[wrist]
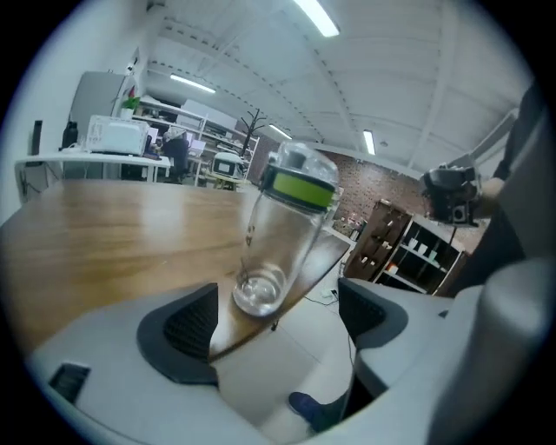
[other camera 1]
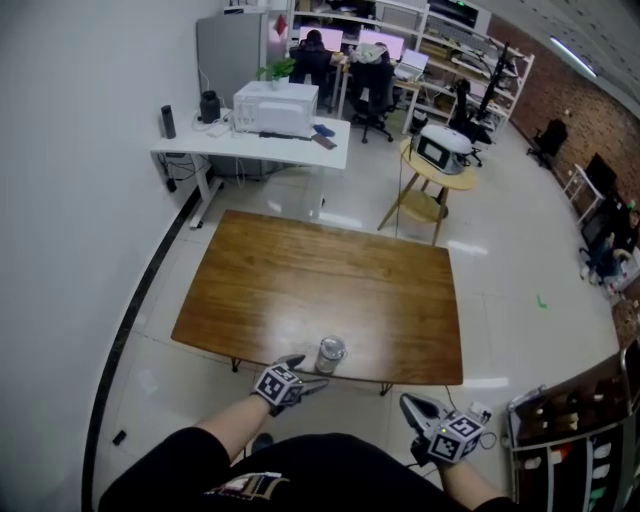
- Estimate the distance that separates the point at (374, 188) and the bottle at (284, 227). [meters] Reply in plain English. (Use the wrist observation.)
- ~4.68 metres
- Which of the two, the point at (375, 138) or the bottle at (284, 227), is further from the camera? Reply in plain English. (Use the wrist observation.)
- The point at (375, 138), it's more distant.
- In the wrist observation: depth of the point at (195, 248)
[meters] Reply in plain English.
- About 0.21 metres.
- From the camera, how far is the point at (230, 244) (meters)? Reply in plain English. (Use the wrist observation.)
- The point at (230, 244) sits about 0.26 metres away.
